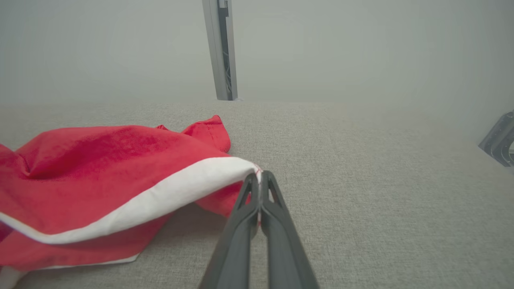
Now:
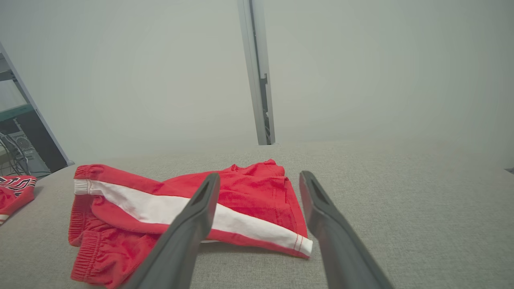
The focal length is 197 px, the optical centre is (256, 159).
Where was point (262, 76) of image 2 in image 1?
[222, 4]
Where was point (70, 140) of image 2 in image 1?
out of view
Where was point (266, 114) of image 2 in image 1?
[227, 57]
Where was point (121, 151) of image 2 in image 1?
[41, 96]
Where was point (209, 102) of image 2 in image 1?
[151, 35]
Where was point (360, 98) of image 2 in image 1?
[341, 52]
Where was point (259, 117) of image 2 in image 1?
[217, 59]
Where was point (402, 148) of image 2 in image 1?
[382, 119]
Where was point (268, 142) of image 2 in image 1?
[229, 97]
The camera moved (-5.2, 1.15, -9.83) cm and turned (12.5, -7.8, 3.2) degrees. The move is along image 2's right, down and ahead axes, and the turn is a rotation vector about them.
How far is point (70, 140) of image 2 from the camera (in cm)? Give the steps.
Match in image 1: out of view, so can't triangulate
Depth by eye ~ 88.4 cm
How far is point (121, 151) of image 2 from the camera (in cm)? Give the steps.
Match in image 1: (41, 96)
Lens distortion: too large to triangulate
Depth by eye ~ 87.9 cm
